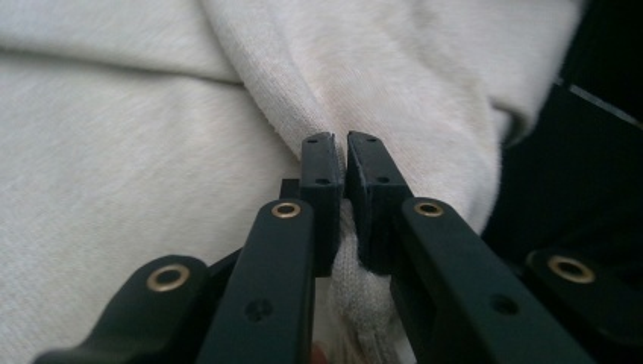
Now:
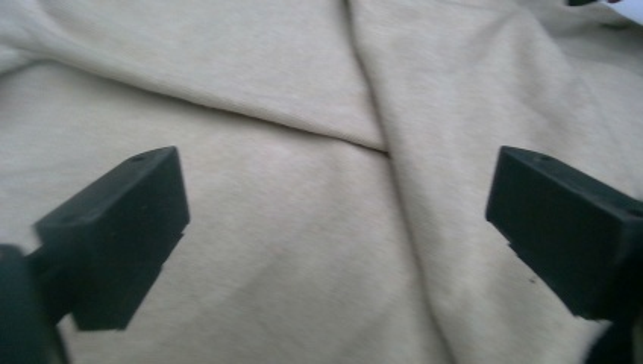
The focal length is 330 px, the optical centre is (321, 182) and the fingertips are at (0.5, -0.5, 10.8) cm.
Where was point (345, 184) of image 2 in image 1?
[187, 123]
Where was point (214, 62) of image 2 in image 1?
out of view
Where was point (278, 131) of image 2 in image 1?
[109, 72]
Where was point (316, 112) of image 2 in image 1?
[149, 46]
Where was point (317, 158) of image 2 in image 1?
[156, 98]
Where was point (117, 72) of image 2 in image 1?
out of view
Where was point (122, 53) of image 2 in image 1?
out of view
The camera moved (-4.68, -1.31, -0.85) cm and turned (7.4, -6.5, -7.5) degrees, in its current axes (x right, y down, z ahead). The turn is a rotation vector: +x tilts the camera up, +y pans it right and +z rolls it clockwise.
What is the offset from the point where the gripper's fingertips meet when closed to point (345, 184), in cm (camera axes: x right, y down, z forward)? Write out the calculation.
In image 1: (187, 123)
Lens distortion: small
With the camera's turn undone = (187, 123) rotated by (-7.4, 6.5, 7.5) degrees = (236, 154)
Shift in x = 236 − 345 = -109 px
Pixels from centre = 236 − 321 = -85 px
Depth = (focal length × move right − pixels from centre × move ahead) / shift = (330 × (-4.68) − (-85) × (-0.85)) / (-109) = (-1544.4 − 72.25) / (-109) = -1616.65 / (-109) = 14.8 cm
Right of the camera = (x − centre x) × depth / focal length = (345 − 321) × 14.8 / 330 = 1.1 cm
Down from the camera = (y − centre y) × depth / focal length = (184 − 182) × 14.8 / 330 = 0.1 cm
From the fingertips = (right, down, depth) − fingertips = (1.1, 0.1, 14.8) − (0.5, -0.5, 10.8) = (0.6, 0.6, 4.0) cm
Between the fingers? no
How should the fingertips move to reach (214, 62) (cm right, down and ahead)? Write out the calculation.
In image 1: out of view, so can't triangulate
Depth ≈ 18.2 cm
Right of the camera = (x − centre x) × depth / focal length = (214 − 321) × 18.2 / 330 = -5.9 cm
Down from the camera = (y − centre y) × depth / focal length = (62 − 182) × 18.2 / 330 = -6.6 cm
From the fingertips = (right, down, depth) − fingertips = (-5.9, -6.6, 18.2) − (0.5, -0.5, 10.8) = (-6.4, -6.1, 7.4) cm
Between the fingers? no
